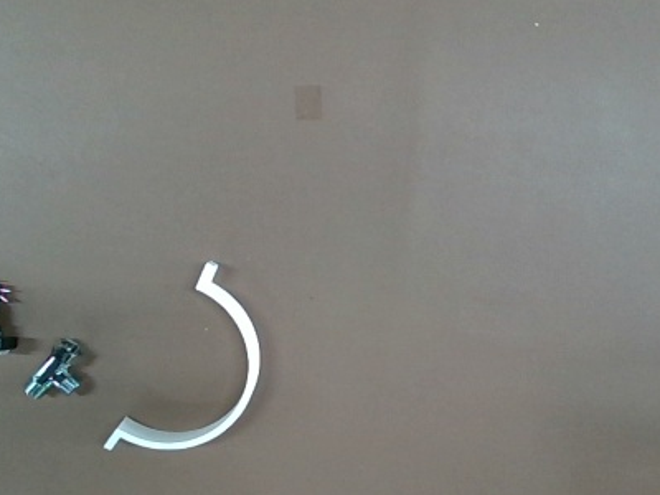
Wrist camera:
What's the 3D distance the spot at pixel x=647, y=75 to the spot at pixel x=456, y=157, in centimetres? A rough figure will do. Leave out the unit. -> 19
how far between the spot at pixel x=421, y=221 and the spot at pixel x=18, y=484
Report lengths in centimetres. A rough figure will do. Leave out the unit. -> 45
What is the distance between the camera and the spot at pixel x=578, y=70, in centimetres? A rough figure will do. Leave out the unit. -> 57
Tell me how far into the scene the spot at pixel x=456, y=157 sits, measured from the camera. Report lengths in centimetres. A rough figure will do. Leave out the unit. -> 58
Find the real distance, not the image one, between the spot at pixel x=137, y=342 and the spot at pixel x=578, y=70. Report lengths in centimetres. A rough figure will do. Leave out the unit. -> 47
Is the spot at pixel x=391, y=121 more than 100 cm from where the picture was taken? Yes or no? -> no
So how far away from us is the spot at pixel x=137, y=342 in this picture, in centimetres? A rough figure will do. Leave out the unit. -> 59
